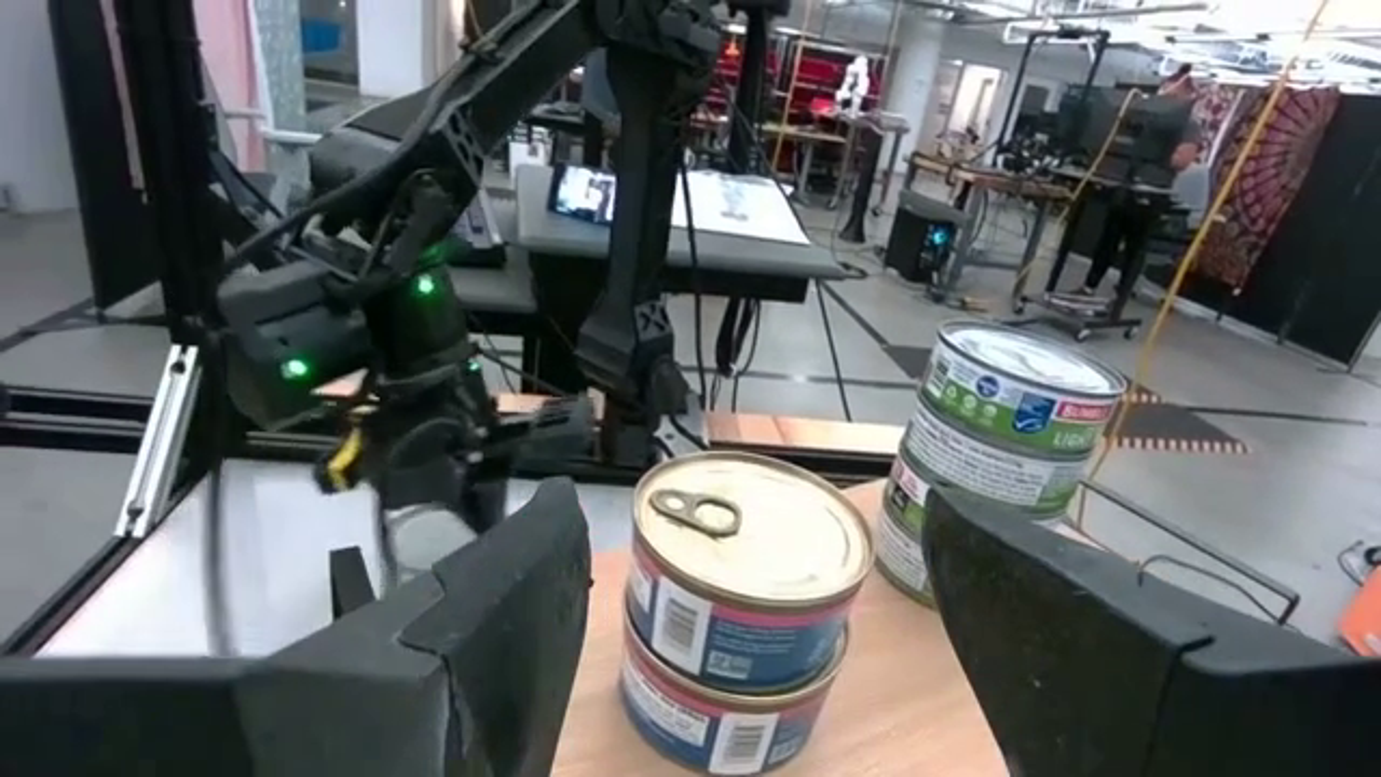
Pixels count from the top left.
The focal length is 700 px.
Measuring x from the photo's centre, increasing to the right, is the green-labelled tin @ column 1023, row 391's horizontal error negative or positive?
positive
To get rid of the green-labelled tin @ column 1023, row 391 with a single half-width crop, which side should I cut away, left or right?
right
